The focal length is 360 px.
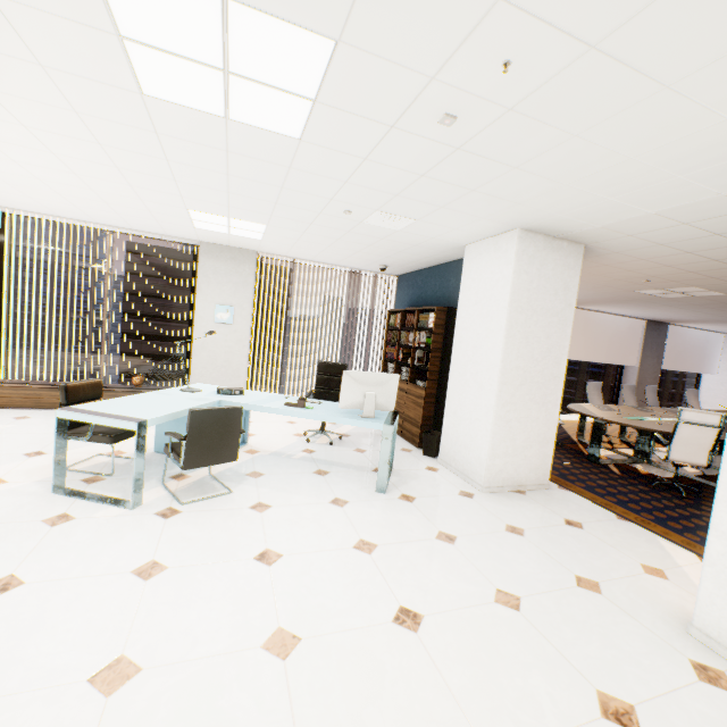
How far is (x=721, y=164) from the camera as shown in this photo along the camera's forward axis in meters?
2.35

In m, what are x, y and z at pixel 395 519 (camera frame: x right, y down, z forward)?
(0.30, 1.45, 3.36)

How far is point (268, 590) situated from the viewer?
7.54 feet

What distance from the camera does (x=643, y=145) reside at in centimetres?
224

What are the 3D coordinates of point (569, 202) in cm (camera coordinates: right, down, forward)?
(181, -141, 319)

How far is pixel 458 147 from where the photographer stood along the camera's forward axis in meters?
2.48

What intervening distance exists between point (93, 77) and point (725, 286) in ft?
26.4

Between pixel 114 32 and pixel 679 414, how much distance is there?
251 inches

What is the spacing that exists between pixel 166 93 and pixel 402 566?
3524 millimetres

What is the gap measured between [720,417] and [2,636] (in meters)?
6.78

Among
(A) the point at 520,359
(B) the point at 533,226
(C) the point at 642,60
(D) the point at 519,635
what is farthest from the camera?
(A) the point at 520,359

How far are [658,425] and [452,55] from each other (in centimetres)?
628

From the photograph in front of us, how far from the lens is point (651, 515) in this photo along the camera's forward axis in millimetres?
4070

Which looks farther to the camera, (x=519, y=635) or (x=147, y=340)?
(x=147, y=340)

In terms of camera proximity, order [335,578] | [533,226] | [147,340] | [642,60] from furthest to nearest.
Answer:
1. [147,340]
2. [533,226]
3. [335,578]
4. [642,60]

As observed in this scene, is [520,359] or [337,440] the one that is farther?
[337,440]

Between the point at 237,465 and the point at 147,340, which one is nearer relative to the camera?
the point at 237,465

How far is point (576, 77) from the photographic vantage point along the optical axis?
1757 millimetres

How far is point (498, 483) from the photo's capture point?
4277mm

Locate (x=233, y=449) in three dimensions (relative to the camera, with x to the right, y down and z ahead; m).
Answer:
(-1.23, 0.81, 3.45)

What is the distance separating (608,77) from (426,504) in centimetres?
349

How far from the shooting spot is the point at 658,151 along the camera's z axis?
90.0 inches

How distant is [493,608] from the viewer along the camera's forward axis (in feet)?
7.72
